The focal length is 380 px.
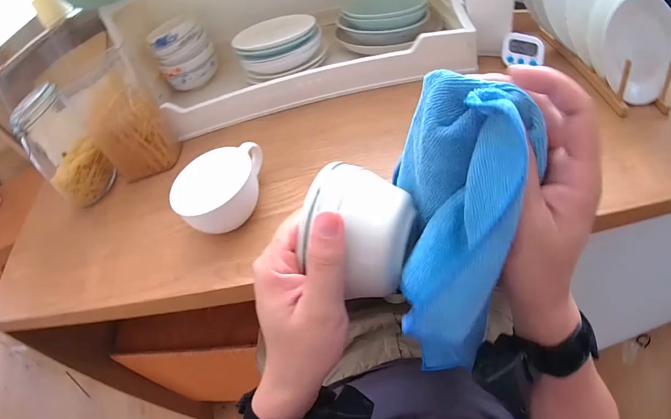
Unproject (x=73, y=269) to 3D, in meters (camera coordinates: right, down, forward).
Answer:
(-0.386, 0.080, 0.447)

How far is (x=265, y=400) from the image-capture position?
0.790 ft

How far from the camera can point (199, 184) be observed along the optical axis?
15.71 inches

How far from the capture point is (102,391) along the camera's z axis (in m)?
1.23

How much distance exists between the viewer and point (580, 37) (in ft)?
1.39

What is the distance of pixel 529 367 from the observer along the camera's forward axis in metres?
0.22

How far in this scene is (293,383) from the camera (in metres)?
0.23

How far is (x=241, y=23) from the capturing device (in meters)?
0.67

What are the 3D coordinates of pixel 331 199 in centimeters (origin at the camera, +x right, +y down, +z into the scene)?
(-0.3, -0.6, 23.4)

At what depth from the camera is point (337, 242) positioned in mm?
220

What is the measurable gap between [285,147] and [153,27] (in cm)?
44.7

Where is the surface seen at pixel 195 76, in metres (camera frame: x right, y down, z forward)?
(-0.264, -0.258, 0.648)

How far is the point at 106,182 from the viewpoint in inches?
21.67
